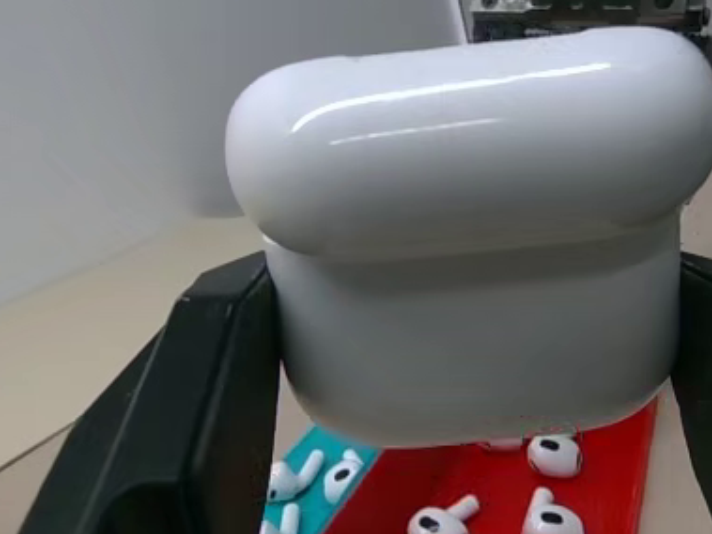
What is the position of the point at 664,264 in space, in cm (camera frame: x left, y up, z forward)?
(-3.5, 0.0, 8.3)

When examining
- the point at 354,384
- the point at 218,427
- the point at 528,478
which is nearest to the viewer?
the point at 218,427

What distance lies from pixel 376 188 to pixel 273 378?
2.9cm

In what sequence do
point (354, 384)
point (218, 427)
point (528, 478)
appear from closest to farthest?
point (218, 427)
point (354, 384)
point (528, 478)

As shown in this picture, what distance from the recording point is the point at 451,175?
0.240 feet

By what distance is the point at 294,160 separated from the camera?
0.243ft

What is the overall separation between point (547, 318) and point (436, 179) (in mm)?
23

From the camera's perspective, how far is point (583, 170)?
0.072m

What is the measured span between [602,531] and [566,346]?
15.5cm

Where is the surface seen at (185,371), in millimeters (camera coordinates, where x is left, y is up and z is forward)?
(16, -10, 71)

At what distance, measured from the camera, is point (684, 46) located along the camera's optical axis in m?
0.074

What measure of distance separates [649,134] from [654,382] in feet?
0.110

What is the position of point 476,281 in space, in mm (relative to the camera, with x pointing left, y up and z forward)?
(-14, -2, 83)

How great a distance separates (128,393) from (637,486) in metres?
0.198

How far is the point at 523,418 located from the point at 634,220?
0.029 metres

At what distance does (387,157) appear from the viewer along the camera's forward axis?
0.073m

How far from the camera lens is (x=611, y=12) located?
233mm

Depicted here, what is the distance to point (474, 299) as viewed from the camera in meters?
0.084

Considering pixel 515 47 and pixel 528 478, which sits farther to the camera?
pixel 528 478

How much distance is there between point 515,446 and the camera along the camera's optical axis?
269mm

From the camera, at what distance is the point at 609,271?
3.22 inches

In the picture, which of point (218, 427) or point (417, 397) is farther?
point (417, 397)
